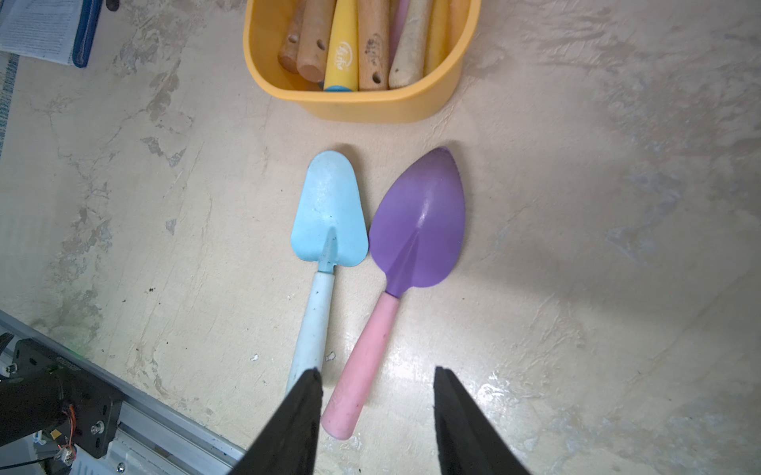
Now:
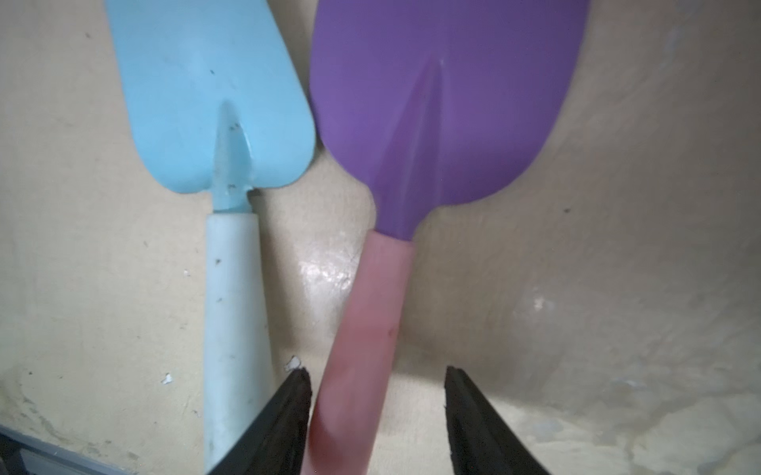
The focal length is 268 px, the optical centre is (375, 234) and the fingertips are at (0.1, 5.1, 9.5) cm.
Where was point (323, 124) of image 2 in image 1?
[371, 245]
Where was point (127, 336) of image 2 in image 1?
[241, 327]
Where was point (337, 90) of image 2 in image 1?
[379, 234]
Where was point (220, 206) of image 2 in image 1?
[322, 269]
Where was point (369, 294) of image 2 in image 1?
[378, 317]
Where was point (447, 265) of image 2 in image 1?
[414, 314]
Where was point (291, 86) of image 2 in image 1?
[361, 228]
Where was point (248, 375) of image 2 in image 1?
[318, 346]
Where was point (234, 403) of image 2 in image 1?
[309, 358]
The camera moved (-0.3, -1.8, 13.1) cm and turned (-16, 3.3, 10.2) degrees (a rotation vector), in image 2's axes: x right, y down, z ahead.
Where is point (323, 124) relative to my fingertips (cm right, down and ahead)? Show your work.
In image 1: (371, 245)
Lens distortion: small, but non-square pixels can throw off triangulation
Depth: about 8.9 cm
Right of the camera: about -1.7 cm
Down from the camera: about -3.4 cm
Offset = (right, down, depth) - fingertips = (-1.7, -3.4, 8.9) - (0.1, 5.1, 9.5) = (-1.8, -8.5, -0.6) cm
If I closed now, would that point be between the fingertips? no
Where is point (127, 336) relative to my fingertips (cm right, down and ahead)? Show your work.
In image 1: (241, 327)
Lens distortion: small
With the camera's turn undone = (241, 327) rotated by (16, -3.3, -10.2) degrees = (242, 273)
Disparity in x = 242 - 127 = 115 px
Pixels from centre = 242 - 375 = -133 px
Depth = (focal length * move right - pixels from centre * move ahead) / disparity = (268 * (-0.3) - (-133) * 13.1) / 115 = (-80.4 - (-1742.3)) / 115 = 1661.9 / 115 = 14.5 cm
Right of the camera: about -13.5 cm
Down from the camera: about 5.1 cm
Offset = (right, down, depth) - fingertips = (-13.5, 5.1, 14.5) - (0.1, 5.1, 9.5) = (-13.6, 0.0, 5.0) cm
If I closed now, would that point be between the fingertips? no
